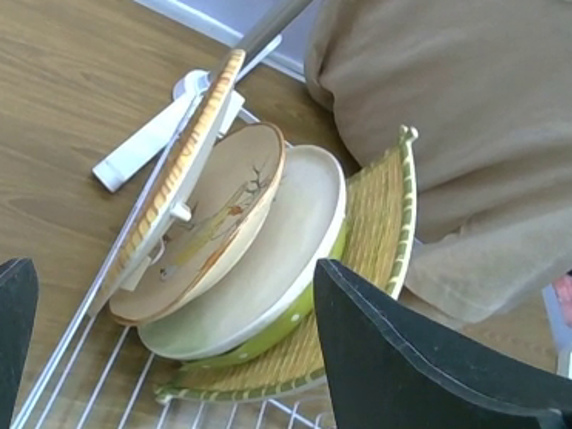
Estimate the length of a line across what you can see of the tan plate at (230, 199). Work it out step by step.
Real size ≈ 17.5 cm
Opposite edges: (145, 323), (278, 128)
Size in pixels = √((278 - 145)² + (323 - 128)²) = 236 px
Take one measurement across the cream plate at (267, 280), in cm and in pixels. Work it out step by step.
Real size ≈ 18.0 cm
Opposite edges: (180, 360), (340, 169)
Size in pixels = √((340 - 180)² + (360 - 169)²) = 249 px
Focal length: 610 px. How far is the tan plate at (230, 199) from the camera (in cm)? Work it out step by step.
Distance = focal length · real size / size in pixels = 610 · 17.5 / 236 = 45.2 cm
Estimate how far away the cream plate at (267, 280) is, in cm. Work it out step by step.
Distance = focal length · real size / size in pixels = 610 · 18.0 / 249 = 44.1 cm
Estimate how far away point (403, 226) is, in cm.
42.6
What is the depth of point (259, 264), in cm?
43.2
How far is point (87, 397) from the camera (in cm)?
48.6
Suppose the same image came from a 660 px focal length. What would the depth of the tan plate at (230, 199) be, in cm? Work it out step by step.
Distance = focal length · real size / size in pixels = 660 · 17.5 / 236 = 48.9 cm
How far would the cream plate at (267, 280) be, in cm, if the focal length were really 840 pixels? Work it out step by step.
Distance = focal length · real size / size in pixels = 840 · 18.0 / 249 = 60.7 cm
